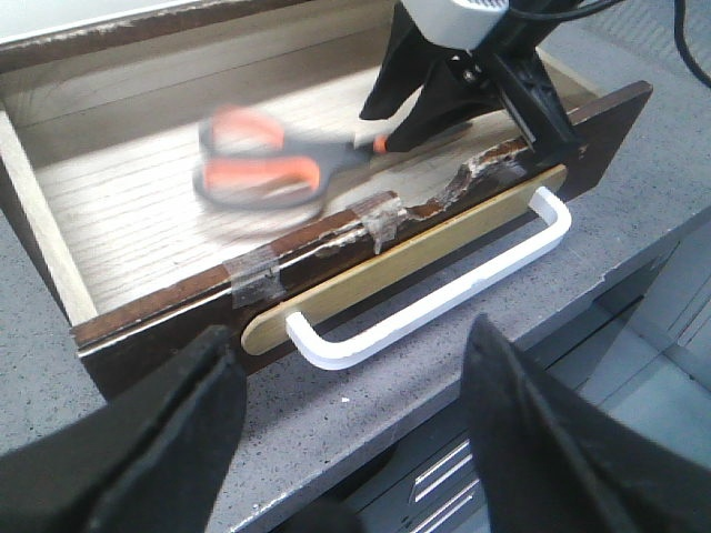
(1) How much distance separates the camera from the open brown drawer @ (x=156, y=317)? Reply in plain English.
Solution: Relative to the camera, the open brown drawer @ (x=156, y=317) sits at a depth of 19.0 cm.
(2) Is the spot at (x=103, y=334) in front of the scissors @ (x=267, y=167), as seen from the camera? Reply YES or NO.
Solution: YES
(3) distance from camera to the spot at (x=382, y=414)? Reply in plain English.
Solution: Looking through the camera, the spot at (x=382, y=414) is about 36.4 cm away.
